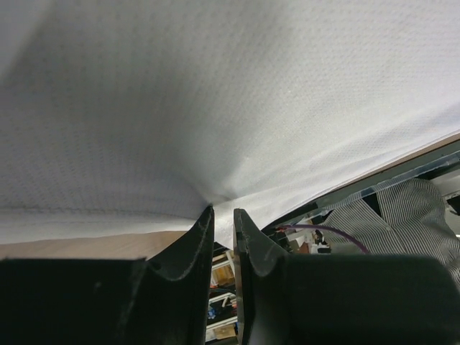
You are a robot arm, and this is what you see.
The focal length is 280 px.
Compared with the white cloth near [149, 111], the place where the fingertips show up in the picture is lower.
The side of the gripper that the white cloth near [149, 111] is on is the left.
